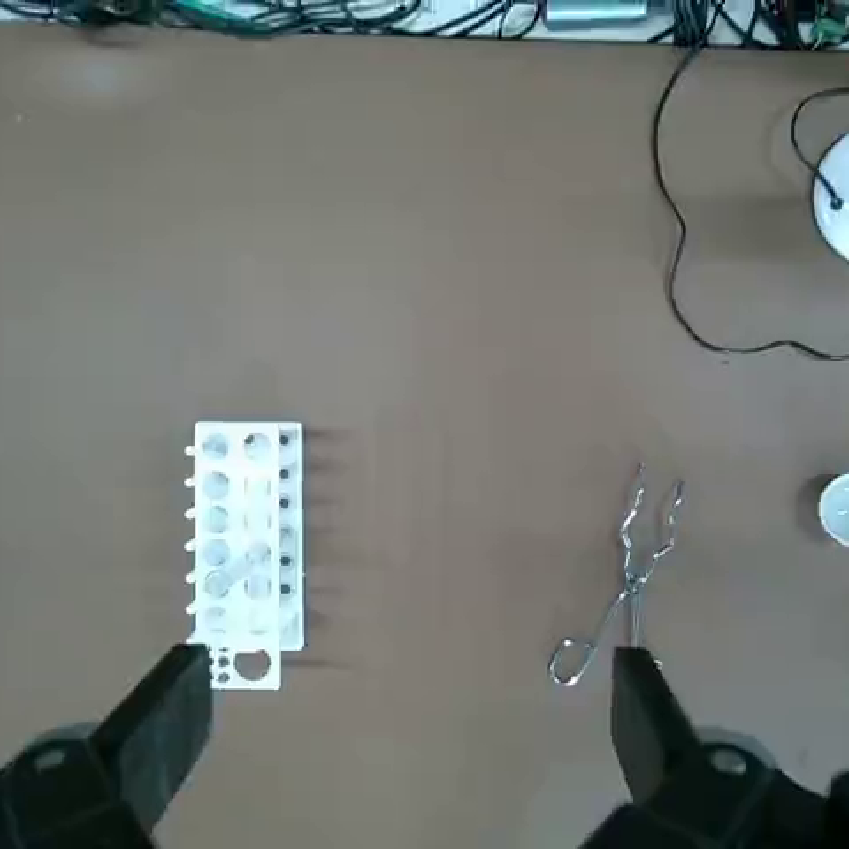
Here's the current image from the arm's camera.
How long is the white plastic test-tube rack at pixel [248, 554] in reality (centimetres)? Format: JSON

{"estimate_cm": 22.3}

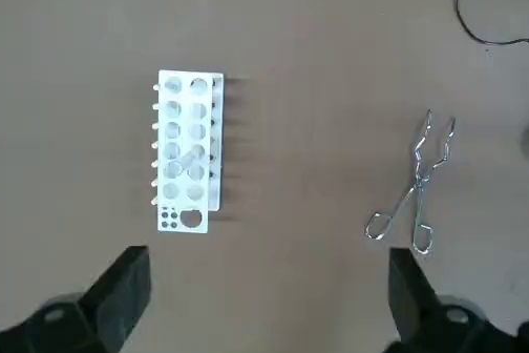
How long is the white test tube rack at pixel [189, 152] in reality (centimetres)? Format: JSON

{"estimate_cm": 21.9}

